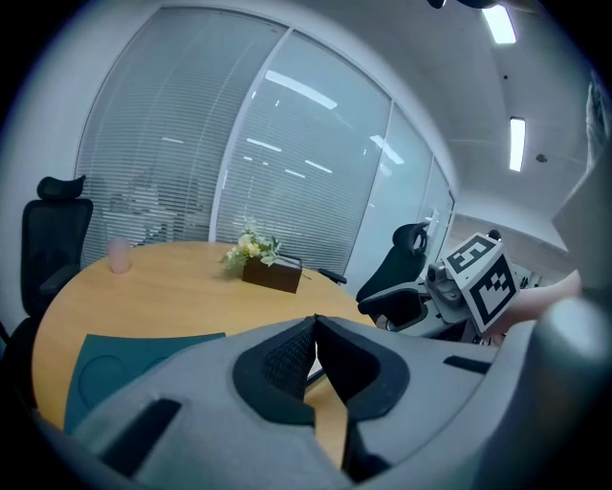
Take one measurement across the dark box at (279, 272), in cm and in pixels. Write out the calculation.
Physical size ~ 18.6 cm
Opposite edges: (246, 265), (299, 277)
Size in pixels = sqrt((299 - 246)**2 + (277 - 265)**2) = 54 px
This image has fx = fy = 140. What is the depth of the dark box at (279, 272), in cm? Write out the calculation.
Depth = focal length * physical size / size in pixels = 140 * 18.6 / 54 = 48.2 cm
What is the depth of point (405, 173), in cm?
130.9
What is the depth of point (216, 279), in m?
0.430
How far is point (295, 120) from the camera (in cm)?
72.5
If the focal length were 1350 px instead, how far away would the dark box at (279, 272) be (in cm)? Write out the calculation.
Depth = focal length * physical size / size in pixels = 1350 * 18.6 / 54 = 465.0 cm
